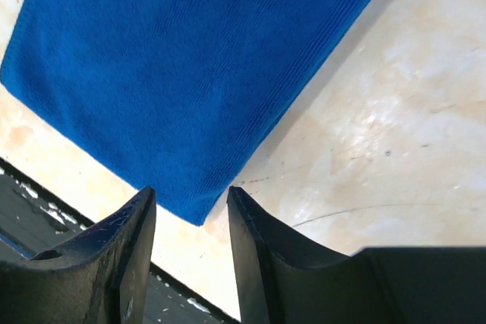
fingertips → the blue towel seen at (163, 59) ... 2.9 inches
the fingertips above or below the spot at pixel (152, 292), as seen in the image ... above
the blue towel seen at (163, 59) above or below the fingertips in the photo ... above
